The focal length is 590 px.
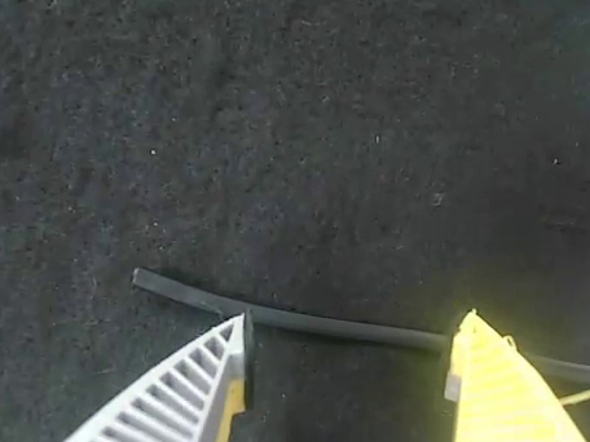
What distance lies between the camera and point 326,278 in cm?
15.9

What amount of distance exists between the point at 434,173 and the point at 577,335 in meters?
0.06

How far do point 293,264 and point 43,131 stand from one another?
7.7cm

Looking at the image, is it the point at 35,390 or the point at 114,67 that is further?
the point at 114,67

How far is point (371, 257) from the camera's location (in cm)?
16.1

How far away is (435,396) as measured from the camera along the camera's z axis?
0.503 feet

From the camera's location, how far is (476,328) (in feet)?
0.41

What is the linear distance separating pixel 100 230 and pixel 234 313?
0.138 ft

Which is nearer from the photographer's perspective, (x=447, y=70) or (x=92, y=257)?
(x=92, y=257)

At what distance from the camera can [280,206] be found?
0.536 ft

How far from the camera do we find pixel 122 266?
0.16 meters

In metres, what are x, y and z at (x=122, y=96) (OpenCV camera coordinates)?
(-0.048, -0.035, 0.168)

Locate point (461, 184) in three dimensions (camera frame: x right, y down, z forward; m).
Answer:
(0.048, -0.011, 0.168)

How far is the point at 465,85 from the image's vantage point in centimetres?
17.6

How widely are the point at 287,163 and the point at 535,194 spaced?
0.235 feet

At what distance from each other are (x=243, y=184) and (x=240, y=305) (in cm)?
3.4

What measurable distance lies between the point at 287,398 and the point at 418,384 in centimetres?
3.5

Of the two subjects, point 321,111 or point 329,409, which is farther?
point 321,111

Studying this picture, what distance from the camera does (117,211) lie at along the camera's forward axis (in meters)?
0.16

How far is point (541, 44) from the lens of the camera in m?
0.18

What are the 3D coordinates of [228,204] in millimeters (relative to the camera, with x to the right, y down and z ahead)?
(-18, -4, 163)
